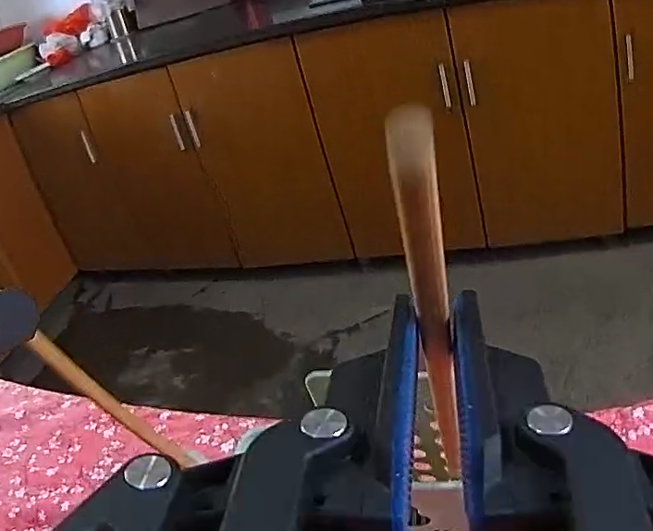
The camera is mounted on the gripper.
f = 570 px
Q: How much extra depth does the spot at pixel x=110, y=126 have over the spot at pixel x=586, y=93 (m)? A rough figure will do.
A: 0.5 metres behind.
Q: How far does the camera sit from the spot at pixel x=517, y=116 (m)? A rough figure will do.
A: The camera is 1.3 metres from the spot at pixel x=517, y=116.
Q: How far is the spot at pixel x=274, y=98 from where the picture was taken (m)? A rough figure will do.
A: It's 1.4 metres away.
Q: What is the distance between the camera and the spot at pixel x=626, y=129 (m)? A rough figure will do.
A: I'd estimate 1.2 metres.
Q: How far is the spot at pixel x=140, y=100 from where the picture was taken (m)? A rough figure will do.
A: Around 1.5 metres.
